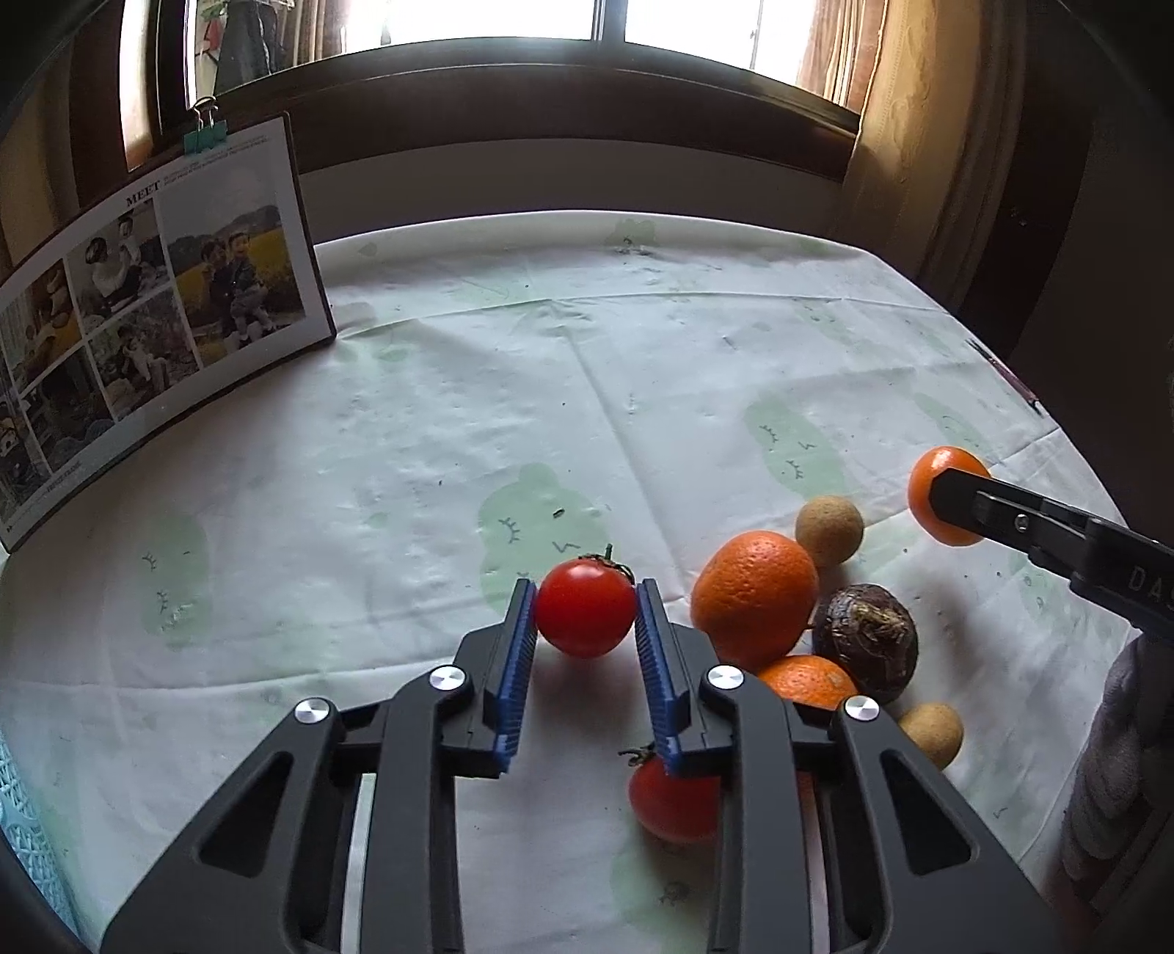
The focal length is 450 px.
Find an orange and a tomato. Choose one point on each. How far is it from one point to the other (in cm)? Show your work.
Orange: at (756, 591), depth ~ 10.7 cm
Tomato: at (585, 607), depth ~ 11.2 cm
Gap in the image plane ~ 4.4 cm
Depth gap = 11.2 - 10.7 = 0.5 cm
Total distance = sqrt(gap in the image plane**2 + depth gap**2) = sqrt(4.4**2 + 0.5**2) = 4.4 cm
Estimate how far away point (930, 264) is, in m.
0.589
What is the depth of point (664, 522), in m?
0.159
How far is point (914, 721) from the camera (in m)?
0.096
